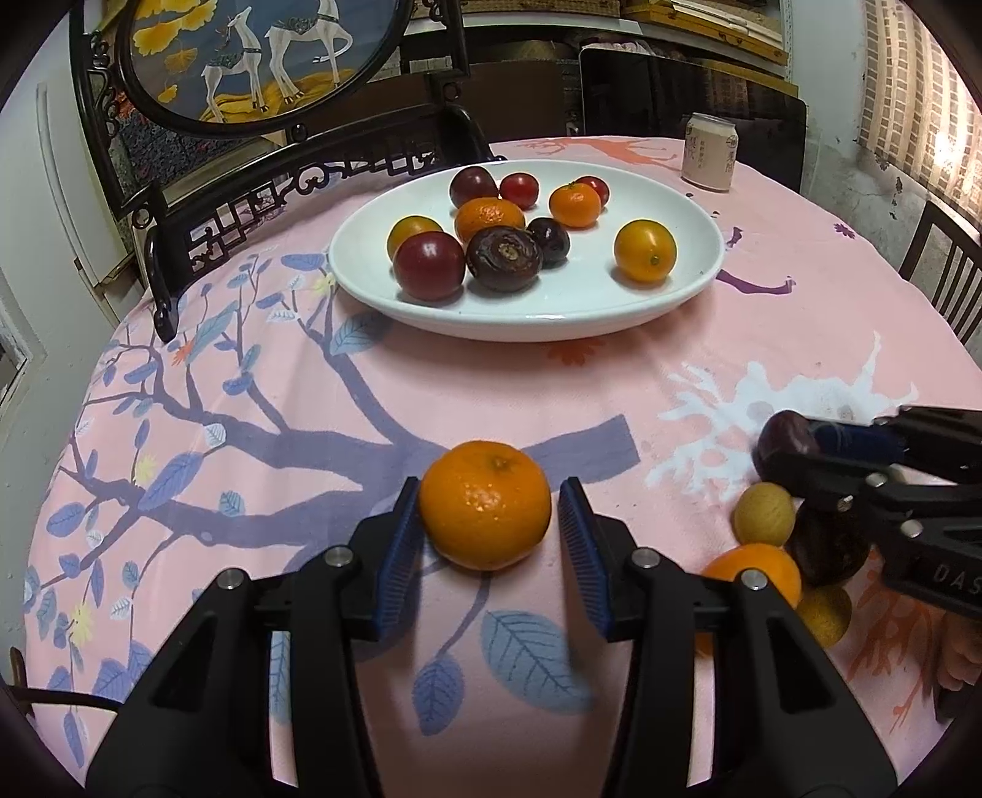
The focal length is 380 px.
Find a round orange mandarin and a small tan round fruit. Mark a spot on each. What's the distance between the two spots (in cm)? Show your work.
Round orange mandarin: at (485, 505), depth ≈ 10.0 cm
Small tan round fruit: at (765, 515), depth ≈ 10.0 cm
Offset across the image ≈ 9.7 cm
Depth offset = 10.0 - 10.0 = 0.0 cm
Straight-line distance = sqrt(offset across the image^2 + depth offset^2) = sqrt(9.7^2 + 0.0^2) = 9.7 cm
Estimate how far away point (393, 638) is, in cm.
10.0
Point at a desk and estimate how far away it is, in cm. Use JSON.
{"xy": [245, 393], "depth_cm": 17.9}
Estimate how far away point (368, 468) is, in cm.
14.3
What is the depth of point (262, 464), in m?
0.148
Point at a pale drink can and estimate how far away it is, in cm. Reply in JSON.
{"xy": [710, 152], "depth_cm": 30.7}
